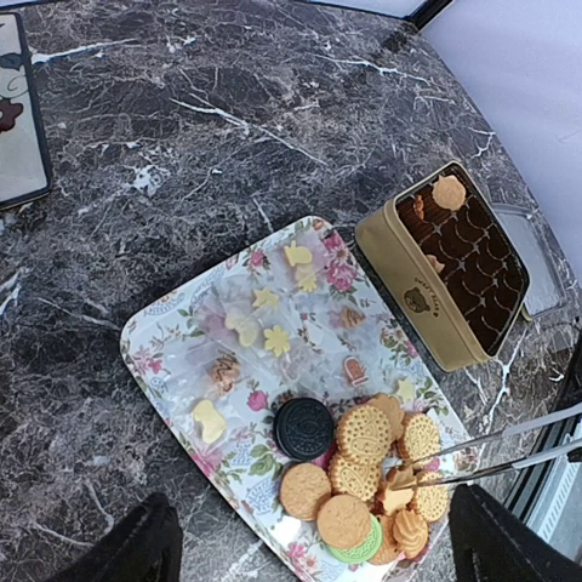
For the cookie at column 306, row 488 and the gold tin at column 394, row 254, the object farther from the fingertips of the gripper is the gold tin.
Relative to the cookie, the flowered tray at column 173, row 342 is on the left in the image.
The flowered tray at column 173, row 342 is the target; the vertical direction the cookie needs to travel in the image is up.
